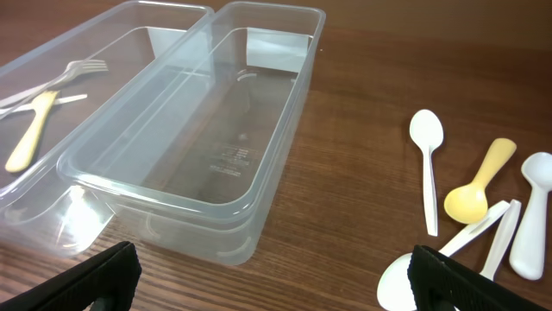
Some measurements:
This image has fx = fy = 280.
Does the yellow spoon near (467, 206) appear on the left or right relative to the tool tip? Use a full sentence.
To grasp the yellow spoon near (467, 206), the jaws have to slide right.
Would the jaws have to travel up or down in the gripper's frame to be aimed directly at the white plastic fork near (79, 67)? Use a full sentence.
In the gripper's own frame, the vertical direction toward the white plastic fork near (79, 67) is up.
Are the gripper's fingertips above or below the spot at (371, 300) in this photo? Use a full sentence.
In the photo, the gripper's fingertips are above the spot at (371, 300).
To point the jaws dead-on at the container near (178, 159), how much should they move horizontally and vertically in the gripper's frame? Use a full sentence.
In gripper coordinates, pointing the fingers straight at the container near (178, 159) calls for a shift of 10.4cm to the left and 6.0cm down.
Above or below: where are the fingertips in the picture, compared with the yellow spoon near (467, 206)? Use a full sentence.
In the picture, the fingertips are below the yellow spoon near (467, 206).
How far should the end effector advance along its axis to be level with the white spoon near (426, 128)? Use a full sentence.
Projected onto the approach axis, the distance from the fingertips to the white spoon near (426, 128) comes to 24.5cm.
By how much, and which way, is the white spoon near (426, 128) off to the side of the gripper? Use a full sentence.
Laterally, the white spoon near (426, 128) lies away from the gripper tips by 18.1cm to the right.
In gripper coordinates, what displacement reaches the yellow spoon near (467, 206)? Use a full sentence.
Using the gripper's own axes, the move from the fingertips to the yellow spoon near (467, 206) is 18.0cm to the right, 8.1cm down and 14.5cm forward.
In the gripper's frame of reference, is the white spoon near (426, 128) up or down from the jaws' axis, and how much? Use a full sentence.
The up/down move of the end effector in its own frame that lines it up with the white spoon near (426, 128) is 3.8cm down.
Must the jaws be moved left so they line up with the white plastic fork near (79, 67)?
Yep.
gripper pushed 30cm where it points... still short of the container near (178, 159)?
Nope.
